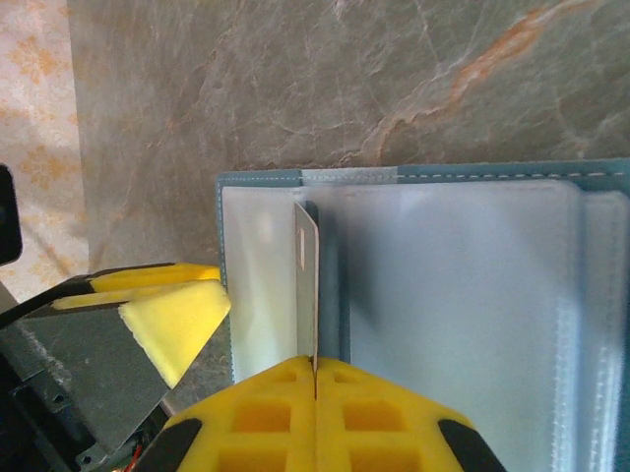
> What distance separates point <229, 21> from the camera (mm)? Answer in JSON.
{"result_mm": 164}
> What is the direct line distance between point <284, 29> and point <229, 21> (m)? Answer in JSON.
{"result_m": 0.044}
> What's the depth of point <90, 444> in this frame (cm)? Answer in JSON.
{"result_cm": 14.9}
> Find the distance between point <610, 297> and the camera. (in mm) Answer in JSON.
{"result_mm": 64}
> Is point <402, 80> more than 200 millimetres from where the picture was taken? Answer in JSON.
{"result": false}
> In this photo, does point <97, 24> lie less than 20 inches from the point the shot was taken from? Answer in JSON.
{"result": true}
